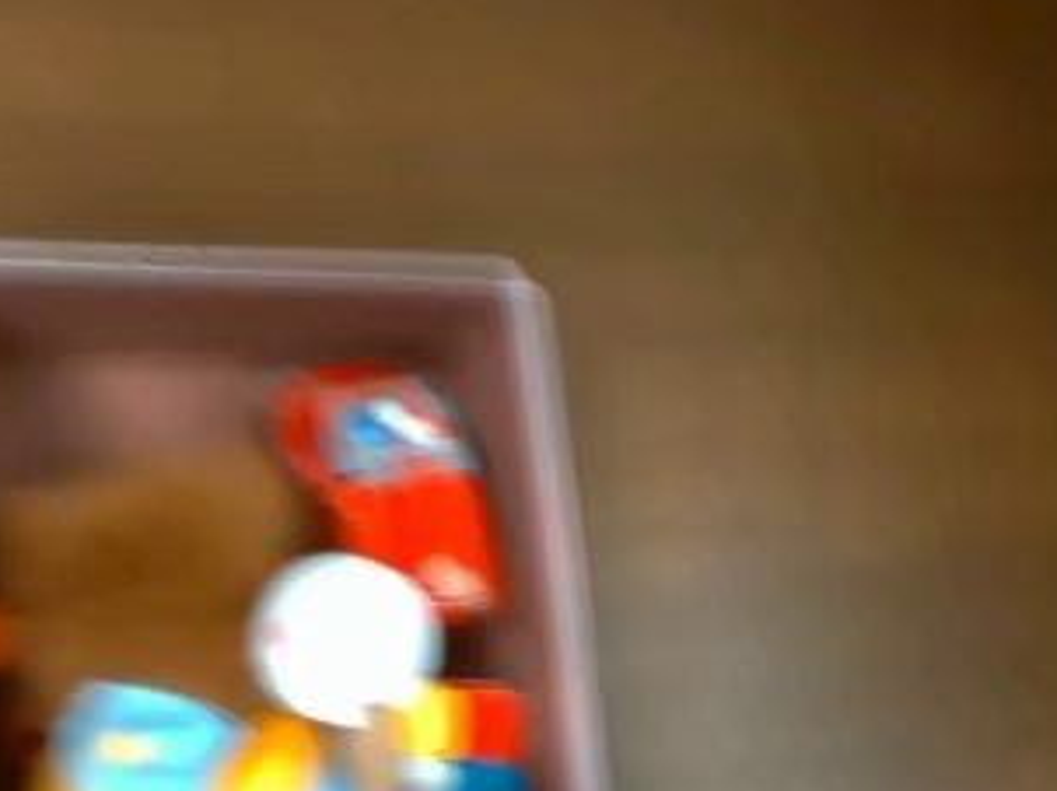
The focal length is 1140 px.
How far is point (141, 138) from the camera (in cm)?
44.1
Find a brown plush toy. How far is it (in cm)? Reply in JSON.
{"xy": [131, 554], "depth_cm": 36.6}
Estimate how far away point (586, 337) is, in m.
0.496
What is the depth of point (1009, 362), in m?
0.586
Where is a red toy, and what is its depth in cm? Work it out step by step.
Position in the image: (365, 421)
Opposite edges: (331, 370), (477, 617)
Apparent size = sqrt((477 - 331)^2 + (617 - 370)^2) = 287 px
Real size ≈ 10.3 cm
Distance from the camera = focal length * real size / apparent size = 1140 * 10.3 / 287 = 40.9 cm
